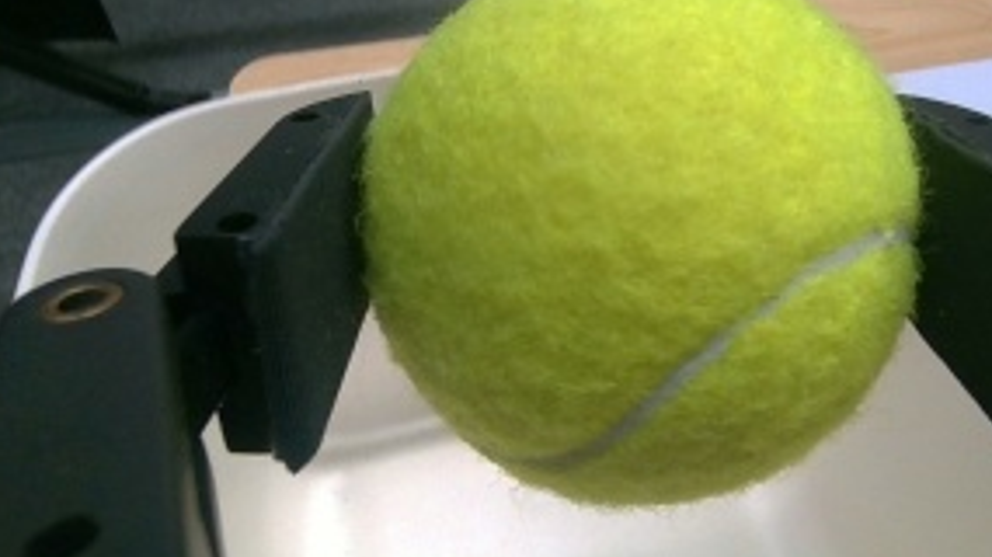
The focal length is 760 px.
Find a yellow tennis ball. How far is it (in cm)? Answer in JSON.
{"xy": [638, 217], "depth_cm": 7.5}
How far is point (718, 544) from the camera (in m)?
0.246
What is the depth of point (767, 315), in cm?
7.8
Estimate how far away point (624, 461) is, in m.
0.084
